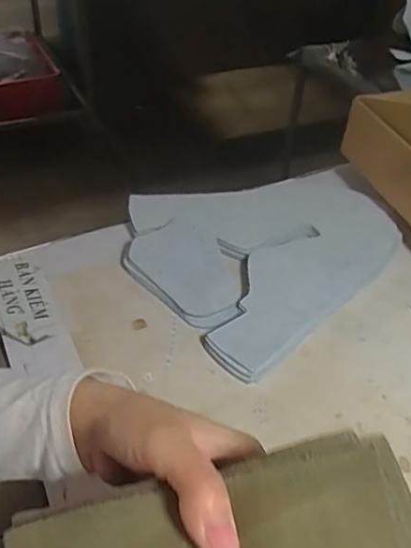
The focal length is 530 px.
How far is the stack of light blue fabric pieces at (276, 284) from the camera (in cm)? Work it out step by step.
Endpoints: (130, 195), (285, 355)
Real size ≈ 23.6 cm
Size in the image = √((285 − 130)² + (355 − 195)²) = 223 px
Distance = focal length × real size / size in the image = 530 × 23.6 / 223 = 56.1 cm
